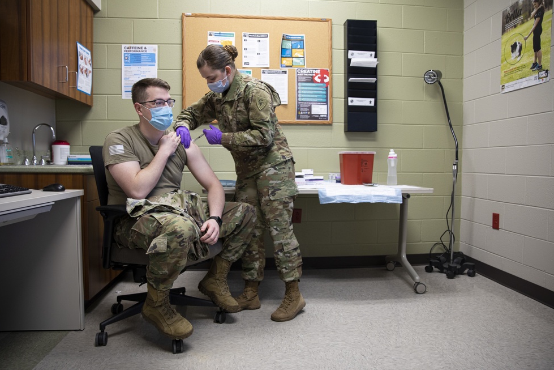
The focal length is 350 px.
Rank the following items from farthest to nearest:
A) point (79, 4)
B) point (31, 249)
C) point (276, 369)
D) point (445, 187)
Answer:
point (445, 187), point (79, 4), point (31, 249), point (276, 369)

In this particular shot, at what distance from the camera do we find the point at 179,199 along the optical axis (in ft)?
5.57

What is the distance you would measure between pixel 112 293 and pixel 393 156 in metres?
2.10

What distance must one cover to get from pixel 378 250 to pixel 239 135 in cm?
166

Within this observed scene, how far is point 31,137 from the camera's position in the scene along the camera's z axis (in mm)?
2311

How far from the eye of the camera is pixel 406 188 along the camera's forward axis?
2272 mm

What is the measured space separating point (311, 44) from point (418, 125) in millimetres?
1074

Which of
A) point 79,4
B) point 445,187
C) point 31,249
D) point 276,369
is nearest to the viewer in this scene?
point 276,369

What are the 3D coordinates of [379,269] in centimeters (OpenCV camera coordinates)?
(81, 67, 278)

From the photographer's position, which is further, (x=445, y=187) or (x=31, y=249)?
(x=445, y=187)

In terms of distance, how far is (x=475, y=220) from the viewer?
9.02 ft

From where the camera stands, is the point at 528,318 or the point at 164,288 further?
the point at 528,318

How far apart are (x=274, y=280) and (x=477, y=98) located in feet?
6.79

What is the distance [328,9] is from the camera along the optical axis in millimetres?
2717

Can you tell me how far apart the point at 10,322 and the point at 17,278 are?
0.75 ft

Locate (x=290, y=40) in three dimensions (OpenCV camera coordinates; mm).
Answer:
(98, -1093, 2667)

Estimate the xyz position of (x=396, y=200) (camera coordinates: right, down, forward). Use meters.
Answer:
(0.74, 0.09, 2.18)

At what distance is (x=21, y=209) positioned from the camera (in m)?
1.28

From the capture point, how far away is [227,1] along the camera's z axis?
2.63 m

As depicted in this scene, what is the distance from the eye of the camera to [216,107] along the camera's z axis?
6.79ft

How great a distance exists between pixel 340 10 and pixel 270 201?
1.72m

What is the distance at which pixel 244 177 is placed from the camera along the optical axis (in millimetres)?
2054

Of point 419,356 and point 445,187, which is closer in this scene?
point 419,356
